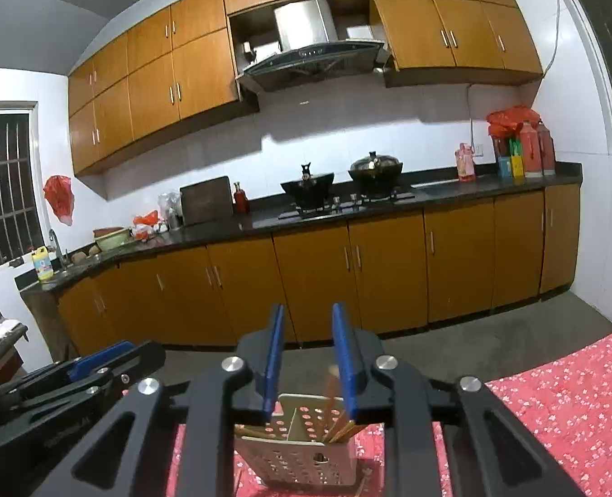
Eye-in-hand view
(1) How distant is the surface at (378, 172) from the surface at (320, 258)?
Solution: As the crow flies, the surface at (320, 258) to the surface at (378, 172) is 56.7 cm.
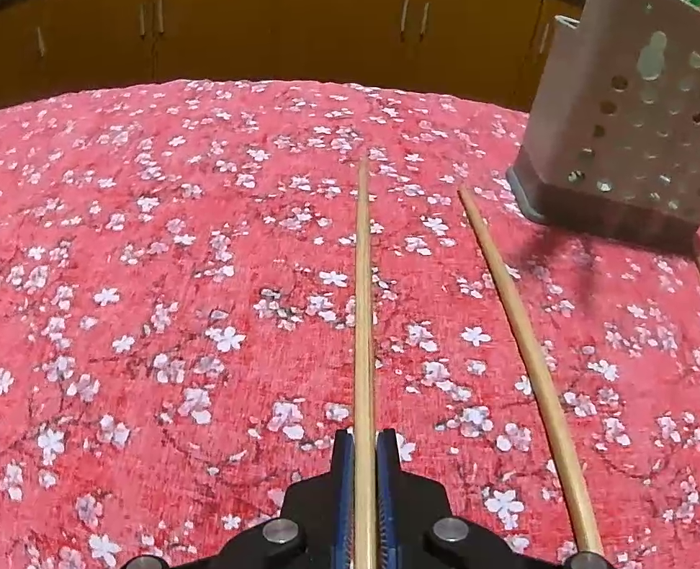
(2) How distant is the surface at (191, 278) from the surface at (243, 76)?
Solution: As the crow flies, the surface at (243, 76) to the surface at (191, 278) is 126.5 cm.
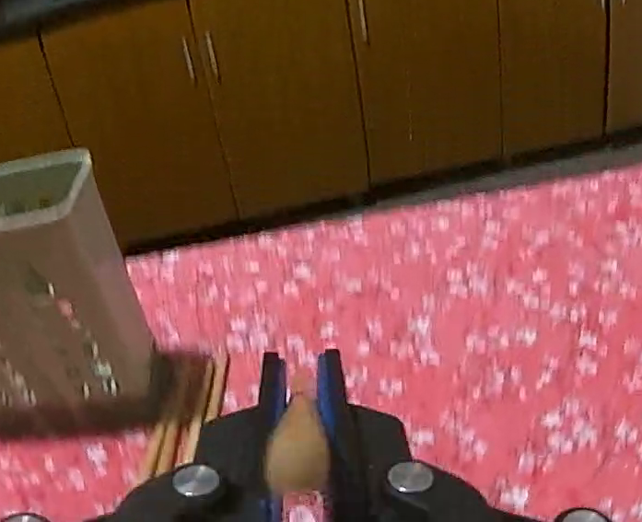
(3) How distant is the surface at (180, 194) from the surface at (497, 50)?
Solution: As the crow flies, the surface at (497, 50) to the surface at (180, 194) is 96.2 cm.
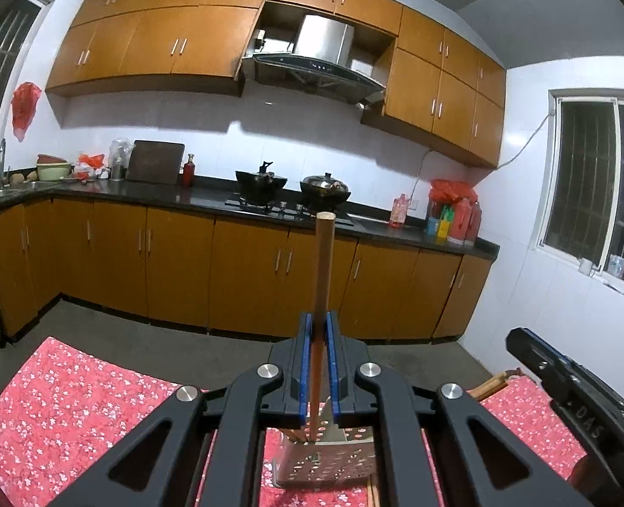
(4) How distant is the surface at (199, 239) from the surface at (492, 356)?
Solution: As the crow flies, the surface at (492, 356) to the surface at (199, 239) is 212.8 cm.
